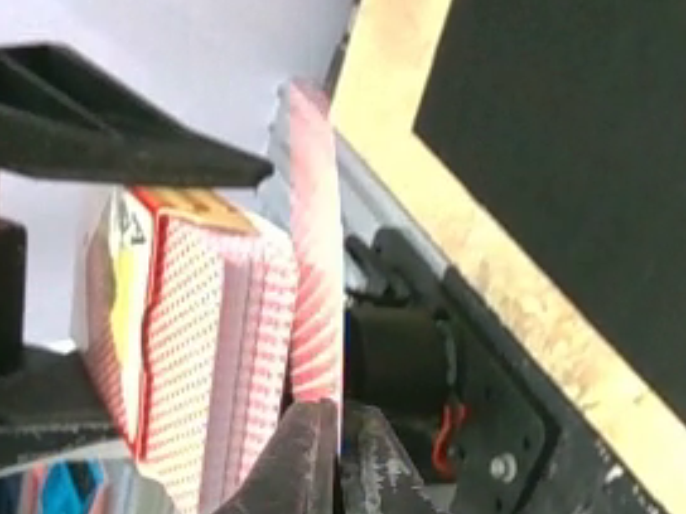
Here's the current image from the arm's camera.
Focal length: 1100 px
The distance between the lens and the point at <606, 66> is 50.3 centimeters.
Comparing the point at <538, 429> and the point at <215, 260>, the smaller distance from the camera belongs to the point at <215, 260>.
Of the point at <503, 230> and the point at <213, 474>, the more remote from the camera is the point at <503, 230>.
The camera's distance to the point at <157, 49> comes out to 76.5 centimeters.
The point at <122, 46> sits 75.4 centimeters from the camera.
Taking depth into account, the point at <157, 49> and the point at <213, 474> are 57.2 centimeters apart.
